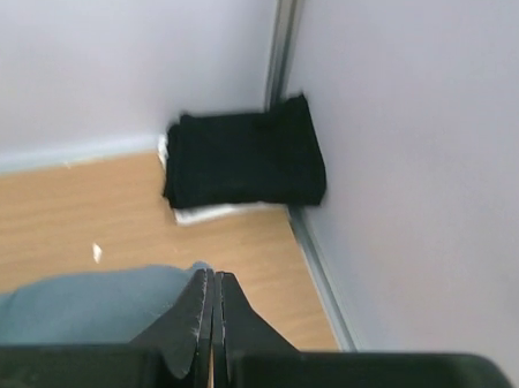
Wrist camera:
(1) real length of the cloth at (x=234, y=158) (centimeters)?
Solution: 23.5 cm
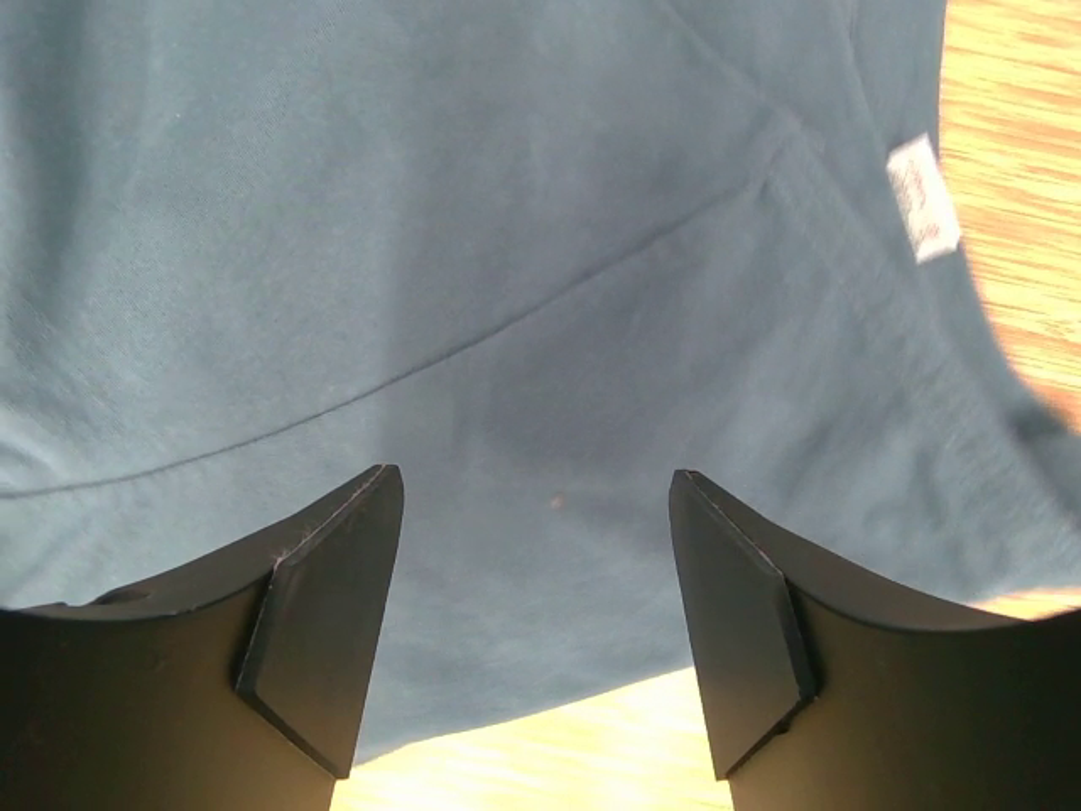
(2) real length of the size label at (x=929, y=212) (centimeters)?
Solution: 2.9 cm
